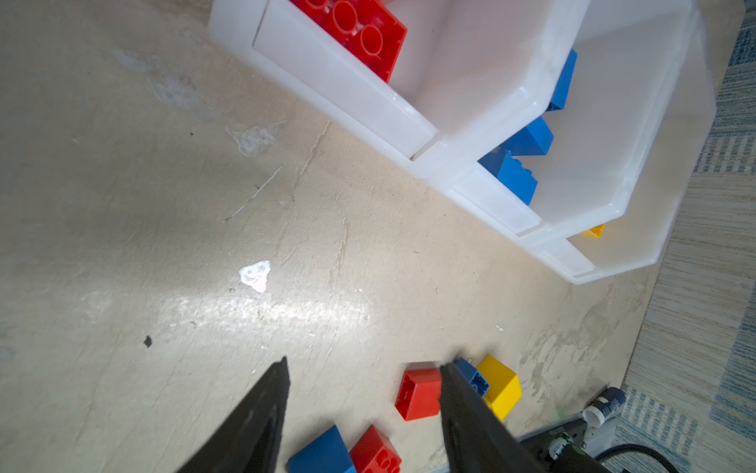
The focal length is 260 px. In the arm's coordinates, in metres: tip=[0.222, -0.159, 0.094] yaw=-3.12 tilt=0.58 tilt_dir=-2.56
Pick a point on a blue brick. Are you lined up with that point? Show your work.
Blue brick: pixel (560, 104)
Going straight down, the gripper lands at: (295, 294)
Error right in the picture ≈ 0.196 m
Error up in the picture ≈ 0.119 m
Picture right, in the arm's axes = (cos(yaw), sin(yaw)) = (cos(-3.12), sin(-3.12)) = (-1.000, -0.022)
Picture up, in the arm's axes = (-sin(yaw), cos(yaw)) = (0.022, -1.000)
Move = error right × picture right + error up × picture up = 0.196 × (-1.000, -0.022) + 0.119 × (0.022, -1.000) = (-0.193, -0.123) m
Goal = tip + move = (0.222, -0.159) + (-0.193, -0.123) = (0.029, -0.282) m
Distance to move = √((-0.193)² + (-0.123)²) = 0.229 m
Lined up (within 0.02 m)? 0.229 ≥ 0.02, so no
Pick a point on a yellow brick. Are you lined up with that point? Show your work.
Yellow brick: pixel (502, 396)
Going straight down, the gripper lands at: (295, 294)
Error right in the picture ≈ 0.179 m
Error up in the picture ≈ -0.121 m
Picture right, in the arm's axes = (cos(yaw), sin(yaw)) = (cos(-3.12), sin(-3.12)) = (-1.000, -0.022)
Picture up, in the arm's axes = (-sin(yaw), cos(yaw)) = (0.022, -1.000)
Move = error right × picture right + error up × picture up = 0.179 × (-1.000, -0.022) + (-0.121) × (0.022, -1.000) = (-0.182, 0.117) m
Goal = tip + move = (0.222, -0.159) + (-0.182, 0.117) = (0.040, -0.042) m
Distance to move = √((-0.182)² + 0.117²) = 0.216 m
Lined up (within 0.02 m)? 0.216 ≥ 0.02, so no
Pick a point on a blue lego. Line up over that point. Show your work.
Blue lego: pixel (324, 457)
Going straight down, the gripper lands at: (295, 294)
Error right in the picture ≈ 0.012 m
Error up in the picture ≈ -0.109 m
Picture right, in the arm's axes = (cos(yaw), sin(yaw)) = (cos(-3.12), sin(-3.12)) = (-1.000, -0.022)
Picture up, in the arm's axes = (-sin(yaw), cos(yaw)) = (0.022, -1.000)
Move = error right × picture right + error up × picture up = 0.012 × (-1.000, -0.022) + (-0.109) × (0.022, -1.000) = (-0.014, 0.109) m
Goal = tip + move = (0.222, -0.159) + (-0.014, 0.109) = (0.208, -0.050) m
Distance to move = √((-0.014)² + 0.109²) = 0.110 m
Lined up to begin with (within 0.02 m)? 0.110 ≥ 0.02, so no
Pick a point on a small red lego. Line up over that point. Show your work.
Small red lego: pixel (418, 396)
Going straight down, the gripper lands at: (295, 294)
Error right in the picture ≈ 0.092 m
Error up in the picture ≈ -0.097 m
Picture right, in the arm's axes = (cos(yaw), sin(yaw)) = (cos(-3.12), sin(-3.12)) = (-1.000, -0.022)
Picture up, in the arm's axes = (-sin(yaw), cos(yaw)) = (0.022, -1.000)
Move = error right × picture right + error up × picture up = 0.092 × (-1.000, -0.022) + (-0.097) × (0.022, -1.000) = (-0.094, 0.095) m
Goal = tip + move = (0.222, -0.159) + (-0.094, 0.095) = (0.128, -0.064) m
Distance to move = √((-0.094)² + 0.095²) = 0.134 m
Lined up to begin with (within 0.02 m)? 0.134 ≥ 0.02, so no
